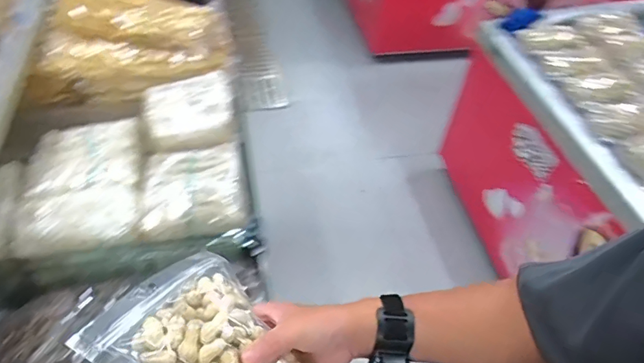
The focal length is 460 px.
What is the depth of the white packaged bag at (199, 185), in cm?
87.6
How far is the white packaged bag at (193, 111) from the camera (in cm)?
96.6
